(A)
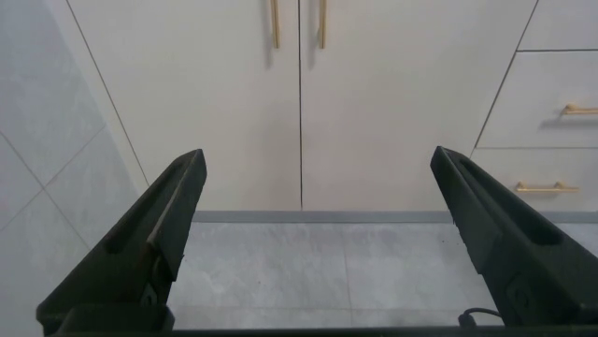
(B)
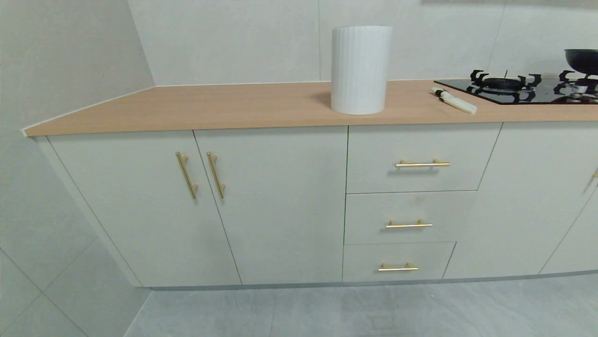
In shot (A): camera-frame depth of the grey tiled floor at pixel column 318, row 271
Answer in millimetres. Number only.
854
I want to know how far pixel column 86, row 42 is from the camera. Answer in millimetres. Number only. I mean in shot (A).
564
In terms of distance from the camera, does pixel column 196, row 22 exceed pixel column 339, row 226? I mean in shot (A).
no
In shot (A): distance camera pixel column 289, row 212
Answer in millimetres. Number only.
943
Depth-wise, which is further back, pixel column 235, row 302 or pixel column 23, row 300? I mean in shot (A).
pixel column 235, row 302
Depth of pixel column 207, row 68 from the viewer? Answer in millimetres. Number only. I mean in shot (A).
599
